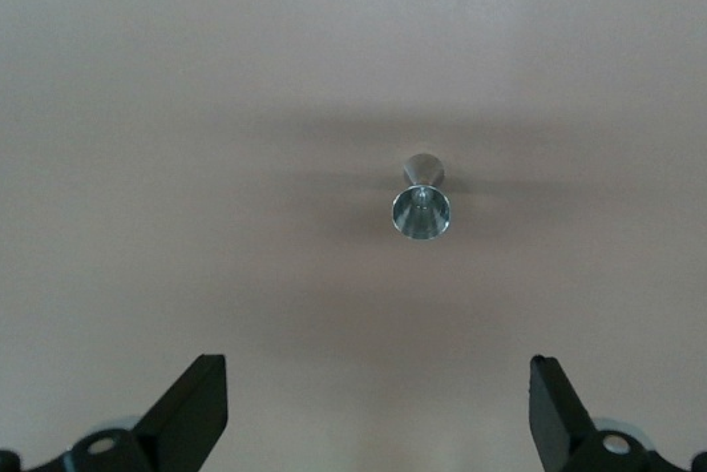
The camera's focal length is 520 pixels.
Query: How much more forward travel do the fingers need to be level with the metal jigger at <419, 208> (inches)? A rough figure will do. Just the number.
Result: 10
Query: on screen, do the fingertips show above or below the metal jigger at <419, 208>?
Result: Below
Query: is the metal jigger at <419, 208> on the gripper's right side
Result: Yes
